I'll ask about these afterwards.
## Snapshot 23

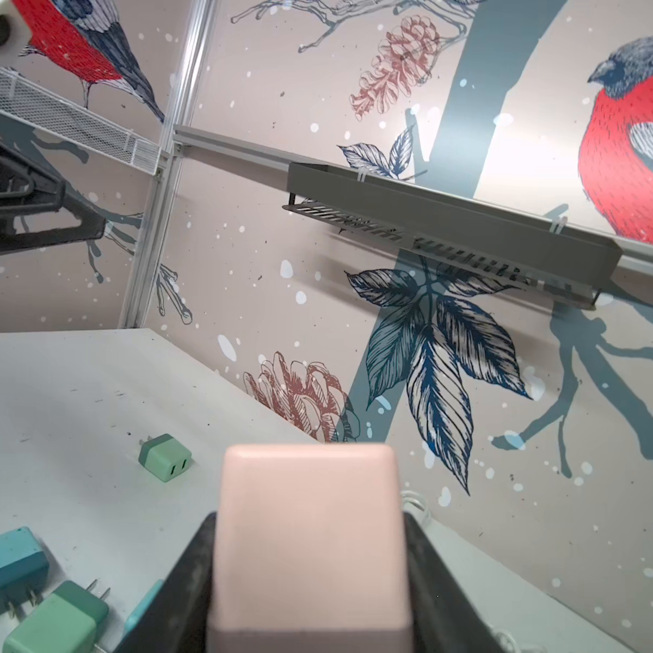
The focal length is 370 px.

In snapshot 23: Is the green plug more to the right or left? Left
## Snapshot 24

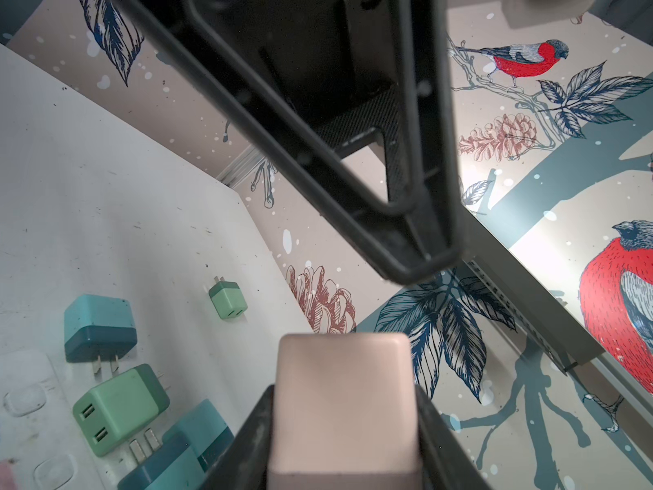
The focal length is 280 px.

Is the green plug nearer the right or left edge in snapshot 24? Left
